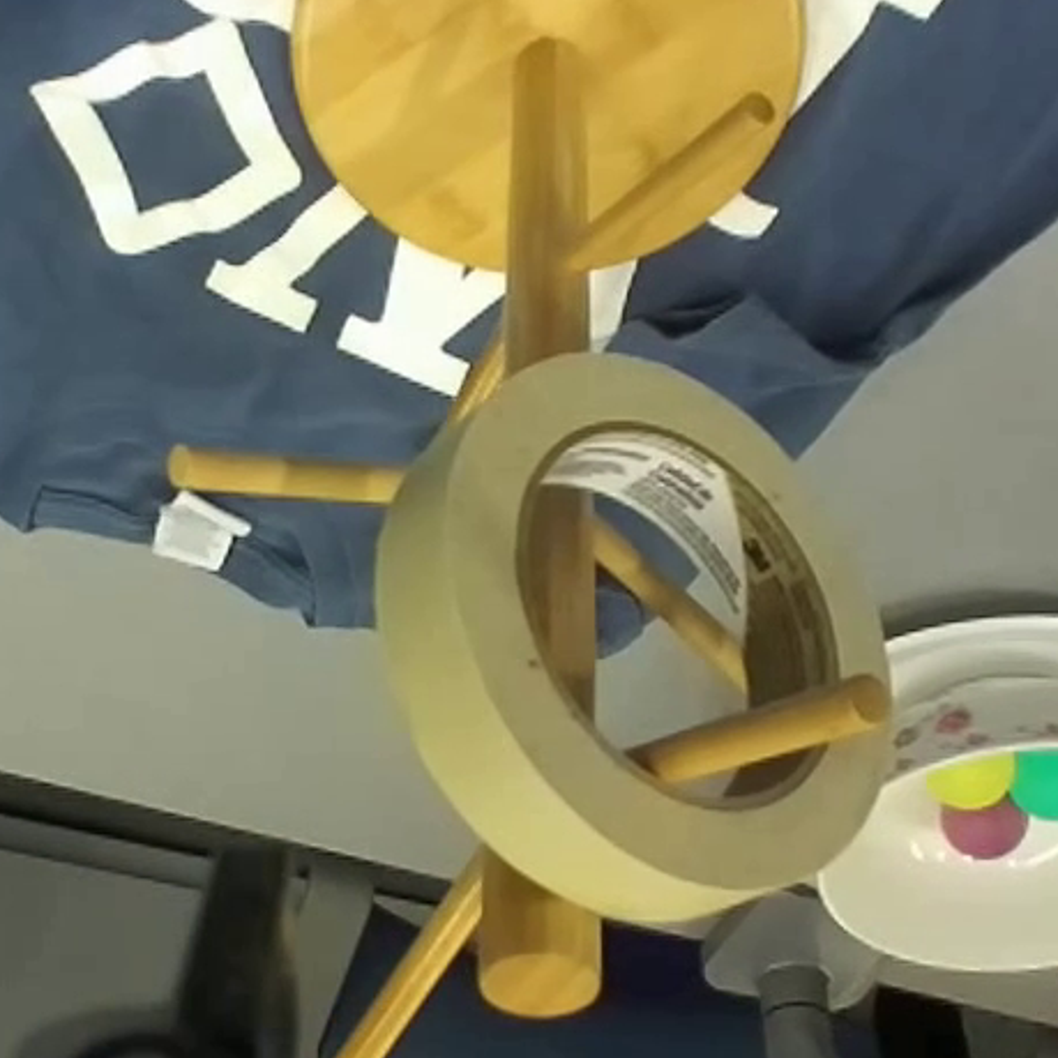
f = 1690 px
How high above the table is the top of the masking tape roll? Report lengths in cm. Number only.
34.6

